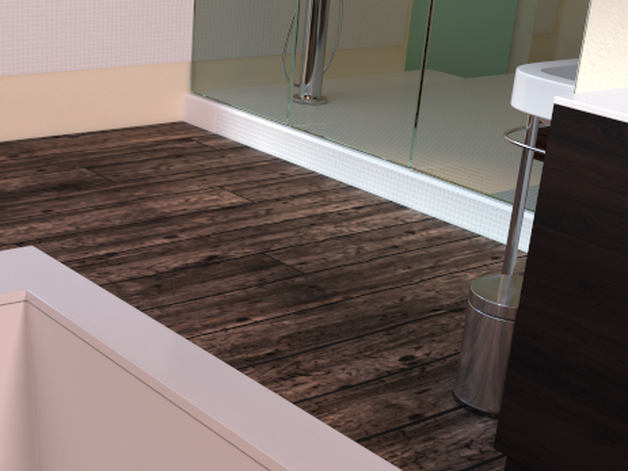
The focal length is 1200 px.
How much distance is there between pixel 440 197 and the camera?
4105 millimetres

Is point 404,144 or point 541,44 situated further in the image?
point 404,144

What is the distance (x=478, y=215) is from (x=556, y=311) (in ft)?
6.59

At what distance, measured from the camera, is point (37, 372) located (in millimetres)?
1515

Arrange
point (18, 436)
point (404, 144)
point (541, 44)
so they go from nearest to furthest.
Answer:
point (18, 436) < point (541, 44) < point (404, 144)

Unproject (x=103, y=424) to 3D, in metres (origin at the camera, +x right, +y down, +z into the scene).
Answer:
(-0.25, 0.22, 1.40)

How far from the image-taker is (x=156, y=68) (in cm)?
503

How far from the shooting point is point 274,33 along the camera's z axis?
467 cm

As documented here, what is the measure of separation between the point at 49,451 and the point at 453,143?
2.71 m

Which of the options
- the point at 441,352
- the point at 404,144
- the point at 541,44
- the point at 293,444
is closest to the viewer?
the point at 293,444

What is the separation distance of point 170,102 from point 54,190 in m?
1.14

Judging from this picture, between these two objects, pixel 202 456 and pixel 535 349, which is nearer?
pixel 202 456

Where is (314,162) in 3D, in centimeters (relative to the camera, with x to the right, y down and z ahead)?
(0, -28, 458)

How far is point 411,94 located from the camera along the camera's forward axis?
4.16 m

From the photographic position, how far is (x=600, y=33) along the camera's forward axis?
89.8 inches

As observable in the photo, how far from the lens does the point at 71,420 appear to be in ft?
4.80

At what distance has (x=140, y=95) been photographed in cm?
502

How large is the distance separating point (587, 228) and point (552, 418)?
349 millimetres

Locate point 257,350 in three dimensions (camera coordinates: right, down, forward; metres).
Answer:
(-0.14, 0.29, 2.98)

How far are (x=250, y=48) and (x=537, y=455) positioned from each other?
3.01 m

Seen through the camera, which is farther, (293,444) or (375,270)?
(375,270)

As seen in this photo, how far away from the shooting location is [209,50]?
5.02 m

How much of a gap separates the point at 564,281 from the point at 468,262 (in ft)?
5.77
